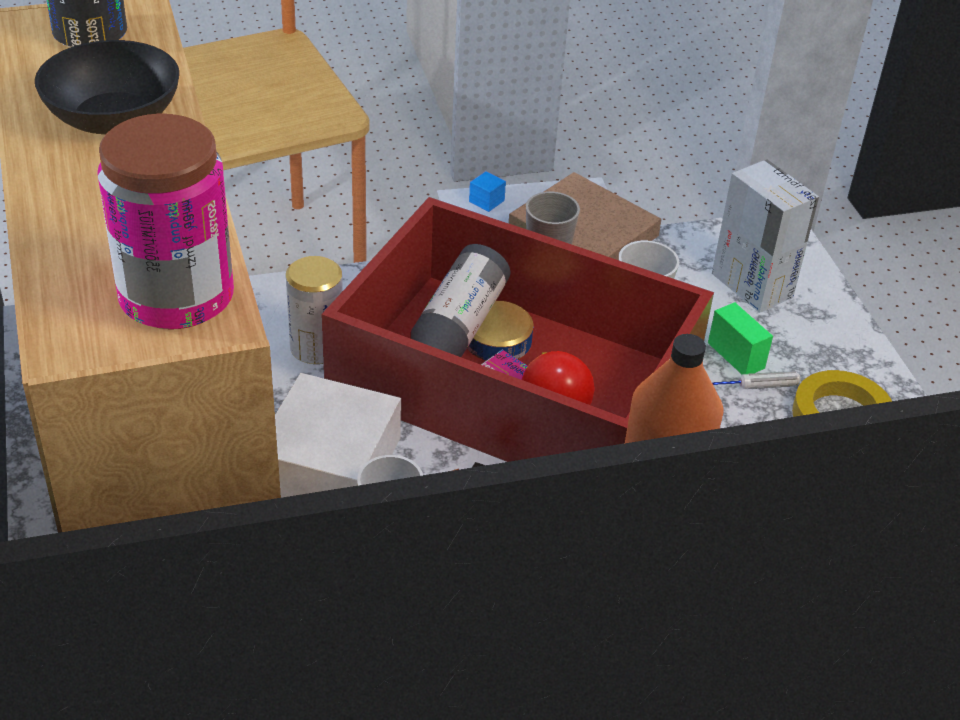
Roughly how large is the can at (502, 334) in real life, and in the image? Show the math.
Physical size ~ 6.6 cm
Edges: (482, 322), (528, 350)
Apparent size = sqrt((528 - 482)**2 + (350 - 322)**2) = 54 px
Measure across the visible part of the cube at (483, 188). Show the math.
Physical size ~ 5.4 cm
Edges: (470, 182), (504, 199)
Apparent size = sqrt((504 - 470)**2 + (199 - 182)**2) = 38 px
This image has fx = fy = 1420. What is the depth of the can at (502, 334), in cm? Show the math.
Distance from the camera = focal length * physical size / apparent size = 1420 * 6.6 / 54 = 173.6 cm
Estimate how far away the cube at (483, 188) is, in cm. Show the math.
Distance from the camera = focal length * physical size / apparent size = 1420 * 5.4 / 38 = 201.8 cm
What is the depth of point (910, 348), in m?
3.043
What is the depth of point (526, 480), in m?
1.044
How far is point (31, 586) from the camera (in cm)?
98.5
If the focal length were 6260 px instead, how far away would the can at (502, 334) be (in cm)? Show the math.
Distance from the camera = focal length * physical size / apparent size = 6260 * 6.6 / 54 = 765.1 cm
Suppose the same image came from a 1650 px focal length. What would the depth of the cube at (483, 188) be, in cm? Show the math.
Distance from the camera = focal length * physical size / apparent size = 1650 * 5.4 / 38 = 234.5 cm
